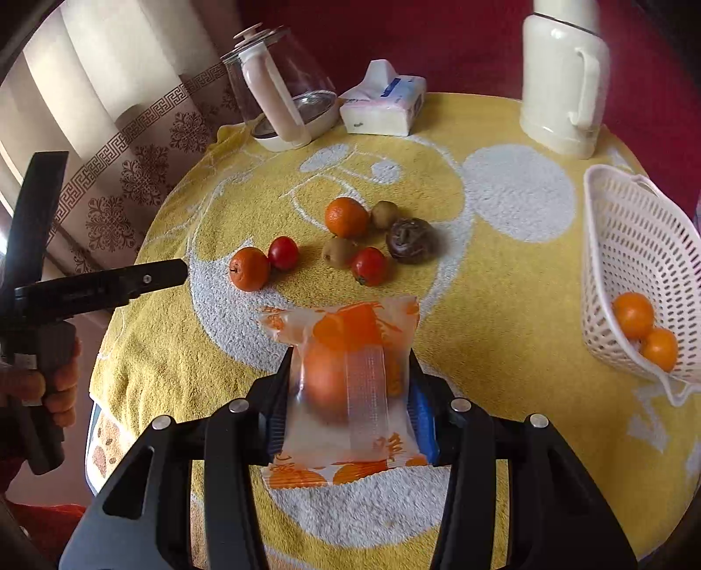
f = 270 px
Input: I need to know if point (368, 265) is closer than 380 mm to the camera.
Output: yep
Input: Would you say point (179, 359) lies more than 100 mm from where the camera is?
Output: yep
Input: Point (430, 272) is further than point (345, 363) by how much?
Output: 110 mm
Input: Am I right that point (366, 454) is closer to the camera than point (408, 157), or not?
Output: yep
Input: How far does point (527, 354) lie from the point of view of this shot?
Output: 152 mm
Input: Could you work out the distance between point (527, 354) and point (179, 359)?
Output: 304 mm
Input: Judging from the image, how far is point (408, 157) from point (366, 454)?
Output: 288 mm
